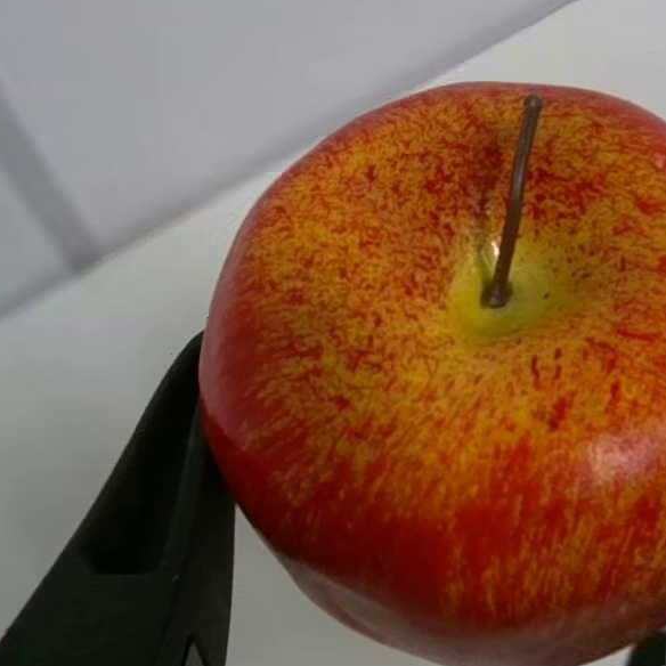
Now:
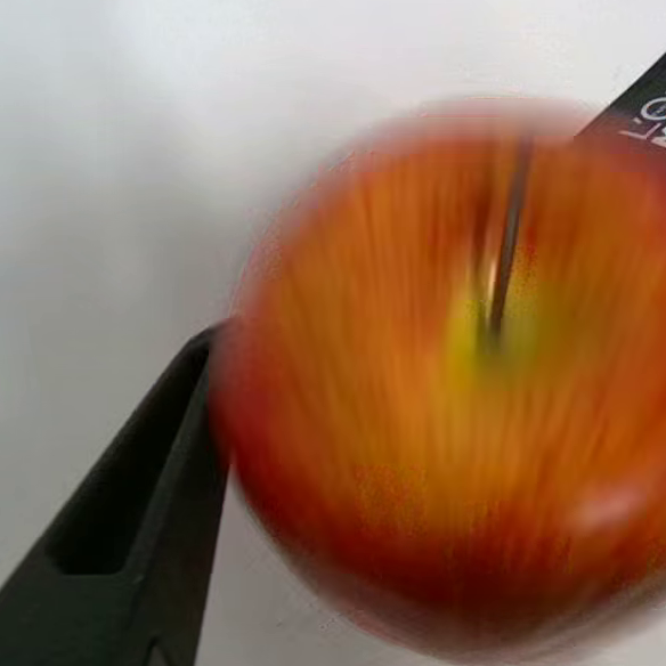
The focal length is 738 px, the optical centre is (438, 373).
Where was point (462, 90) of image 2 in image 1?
out of view
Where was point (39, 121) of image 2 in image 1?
out of view
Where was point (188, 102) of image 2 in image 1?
out of view
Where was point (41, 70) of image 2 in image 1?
out of view
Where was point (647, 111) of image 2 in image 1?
out of view
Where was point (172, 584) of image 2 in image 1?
on the gripper
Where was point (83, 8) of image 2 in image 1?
out of view
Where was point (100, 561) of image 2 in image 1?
on the gripper
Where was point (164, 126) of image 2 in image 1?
out of view
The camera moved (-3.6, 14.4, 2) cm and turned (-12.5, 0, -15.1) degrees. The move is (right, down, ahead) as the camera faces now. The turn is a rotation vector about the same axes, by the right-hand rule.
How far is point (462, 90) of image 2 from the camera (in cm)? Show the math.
Same point in image 1: out of view, so can't triangulate
Estimated depth ~ 19.5 cm
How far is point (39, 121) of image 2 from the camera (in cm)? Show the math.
Same point in image 1: out of view, so can't triangulate
Estimated depth ~ 18.3 cm
